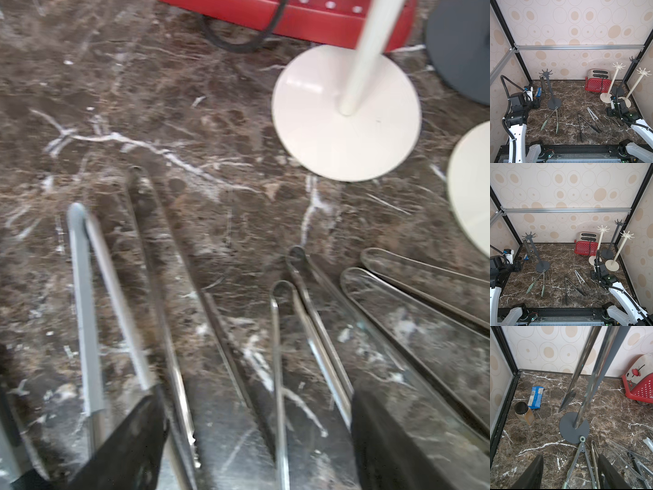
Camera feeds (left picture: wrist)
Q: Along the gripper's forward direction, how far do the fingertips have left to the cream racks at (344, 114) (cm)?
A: The approach-axis offset between the TCP and the cream racks at (344, 114) is 24.3 cm.
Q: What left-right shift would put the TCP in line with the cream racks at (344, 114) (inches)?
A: The side-to-side move that centers the gripper on the cream racks at (344, 114) is 3.2 in to the right.
